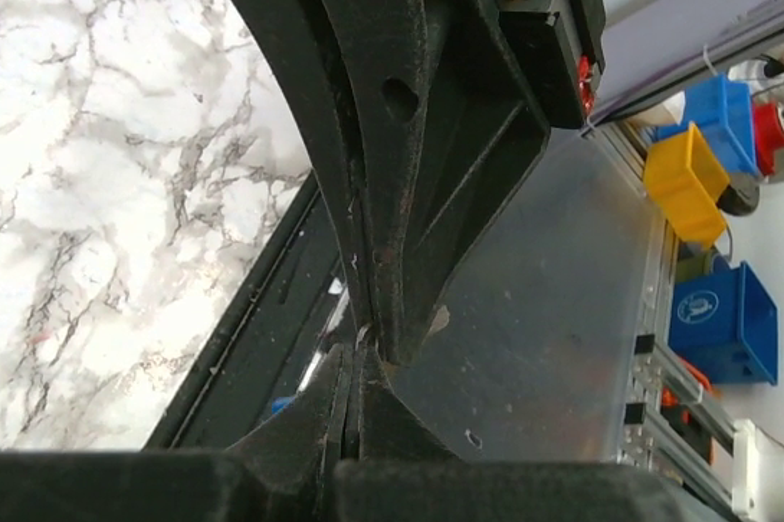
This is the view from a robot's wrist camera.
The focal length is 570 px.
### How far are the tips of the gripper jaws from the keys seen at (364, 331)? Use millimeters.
8 millimeters.

